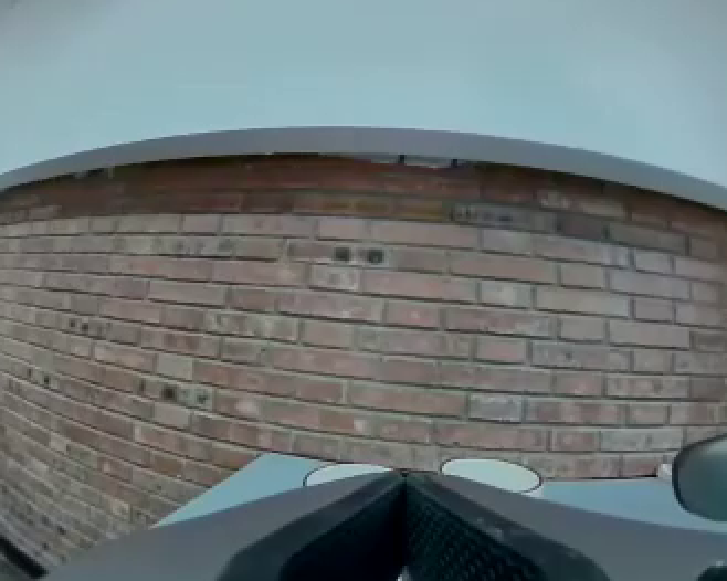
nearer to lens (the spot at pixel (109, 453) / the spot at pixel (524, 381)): the spot at pixel (524, 381)
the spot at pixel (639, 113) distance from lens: 54.0 centimeters
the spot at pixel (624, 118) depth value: 54.3 centimeters
